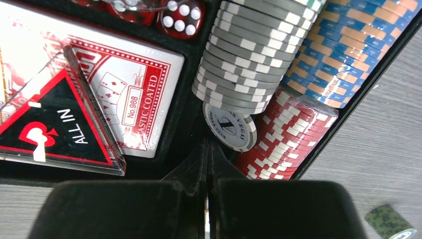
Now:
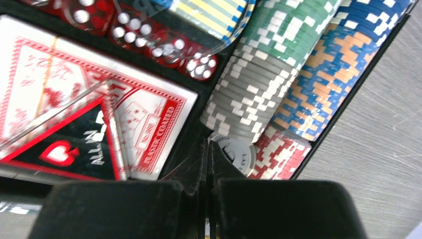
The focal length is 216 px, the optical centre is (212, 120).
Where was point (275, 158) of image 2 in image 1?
[289, 130]
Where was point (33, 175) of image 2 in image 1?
[18, 156]
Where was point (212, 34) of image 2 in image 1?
out of view
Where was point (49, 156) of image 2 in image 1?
[27, 137]
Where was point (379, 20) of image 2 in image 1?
out of view
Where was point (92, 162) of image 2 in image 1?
[76, 141]
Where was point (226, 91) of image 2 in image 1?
[216, 50]
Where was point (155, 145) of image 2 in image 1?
[144, 119]
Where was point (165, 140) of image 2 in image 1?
[155, 114]
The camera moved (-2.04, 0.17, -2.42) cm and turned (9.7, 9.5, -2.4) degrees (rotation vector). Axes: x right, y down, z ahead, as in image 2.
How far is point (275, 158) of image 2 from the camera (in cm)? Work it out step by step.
Match in image 1: (289, 130)
Lens distortion: small
With the camera's turn undone = (289, 130) rotated by (-9.7, -9.5, 2.4) degrees = (251, 169)
Parallax in x = 251 - 275 = -24 px
Pixels from centre = 251 - 212 = 39 px
Depth = (focal length * move right - pixels from centre * move ahead) / parallax = (216 * (-2.04) - 39 * (-2.42)) / (-24) = (-440.64 - (-94.38)) / (-24) = -346.26 / (-24) = 14.4 cm
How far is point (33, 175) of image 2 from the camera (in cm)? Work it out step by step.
Match in image 1: (18, 156)
Lens distortion: small
With the camera's turn undone = (18, 156) rotated by (-9.7, -9.5, 2.4) degrees = (-74, 195)
Parallax in x = -74 - 33 = -107 px
Pixels from centre = -74 - 212 = -286 px
Depth = (focal length * move right - pixels from centre * move ahead) / parallax = (216 * (-2.04) - (-286) * (-2.42)) / (-107) = (-440.64 - 692.12) / (-107) = -1132.76 / (-107) = 10.6 cm
